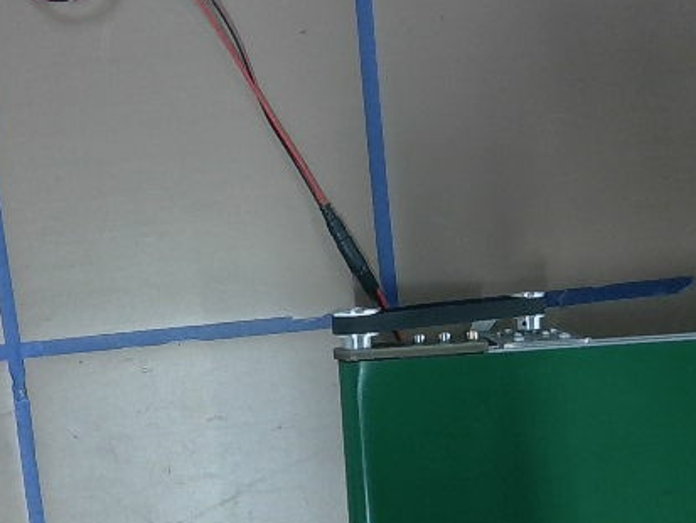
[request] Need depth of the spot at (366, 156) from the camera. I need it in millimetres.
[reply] Approx. 492 mm.
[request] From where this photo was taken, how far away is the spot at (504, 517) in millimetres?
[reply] Approx. 421 mm.
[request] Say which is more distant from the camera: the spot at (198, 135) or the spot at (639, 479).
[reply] The spot at (198, 135).
